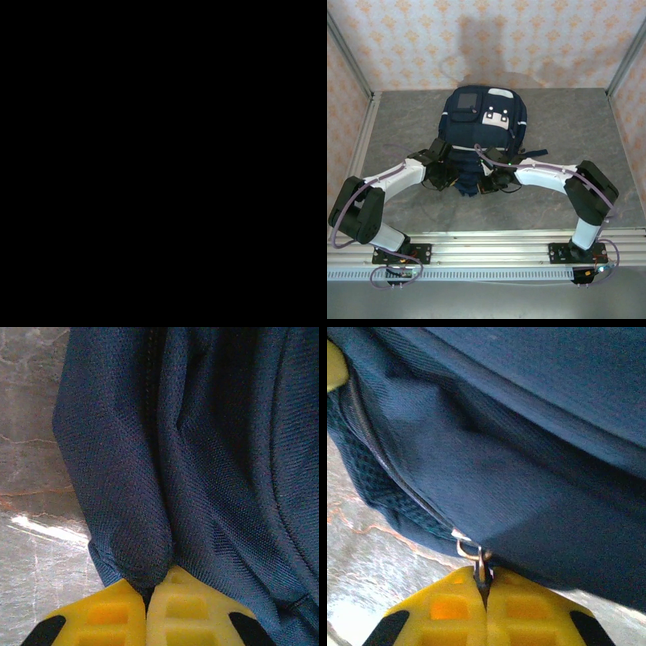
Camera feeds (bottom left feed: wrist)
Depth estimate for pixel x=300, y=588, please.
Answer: I'd estimate 12.6 centimetres.
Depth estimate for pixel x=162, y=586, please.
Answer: I'd estimate 8.0 centimetres.
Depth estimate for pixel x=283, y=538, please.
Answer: I'd estimate 11.2 centimetres.
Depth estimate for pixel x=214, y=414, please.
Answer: I'd estimate 9.9 centimetres.
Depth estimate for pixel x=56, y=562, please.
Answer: I'd estimate 11.1 centimetres.
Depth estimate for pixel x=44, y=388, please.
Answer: I'd estimate 8.3 centimetres.
